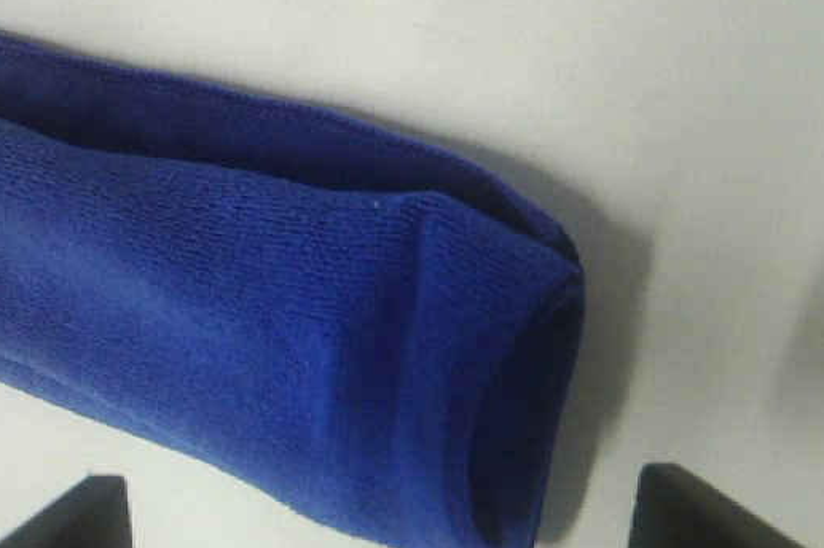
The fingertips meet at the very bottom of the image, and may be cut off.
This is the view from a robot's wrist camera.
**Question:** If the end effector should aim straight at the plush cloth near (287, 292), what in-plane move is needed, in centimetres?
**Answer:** left 1.6 cm, up 2.3 cm

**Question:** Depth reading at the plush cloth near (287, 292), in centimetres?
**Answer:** 15.4 cm

